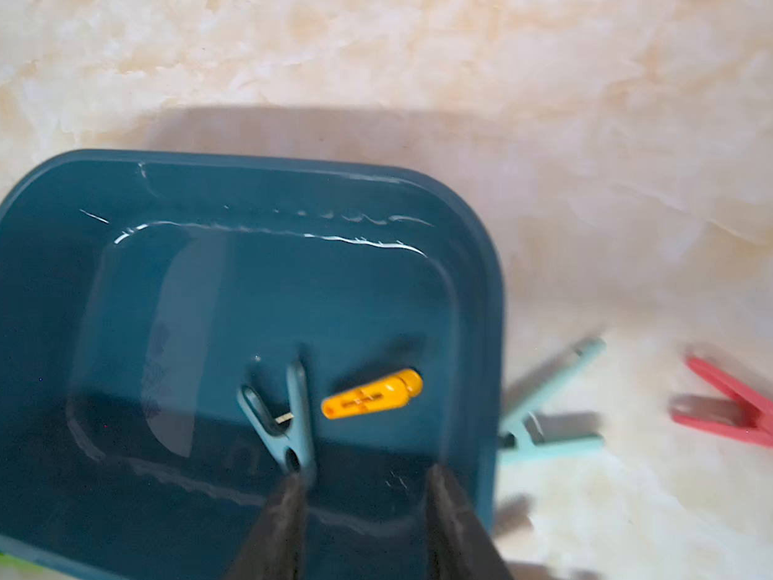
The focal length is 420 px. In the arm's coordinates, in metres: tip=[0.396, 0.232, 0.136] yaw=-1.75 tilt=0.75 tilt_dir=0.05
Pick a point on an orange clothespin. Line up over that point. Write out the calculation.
Orange clothespin: at (371, 394)
Where the gripper would land: (418, 437)
Error right in the picture ≈ -0.020 m
Error up in the picture ≈ 0.020 m
Picture right, in the arm's axes = (cos(yaw), sin(yaw)) = (cos(-1.75), sin(-1.75)) = (-0.178, -0.984)
Picture up, in the arm's axes = (-sin(yaw), cos(yaw)) = (0.984, -0.178)
Move = error right × picture right + error up × picture up = -0.020 × (-0.178, -0.984) + 0.020 × (0.984, -0.178) = (0.023, 0.016) m
Target = tip + move = (0.396, 0.232) + (0.023, 0.016) = (0.419, 0.248) m
Length of the move = √(0.023² + 0.016²) = 0.028 m
Lined up before moving (within 0.02 m)? 0.028 ≥ 0.02, so no
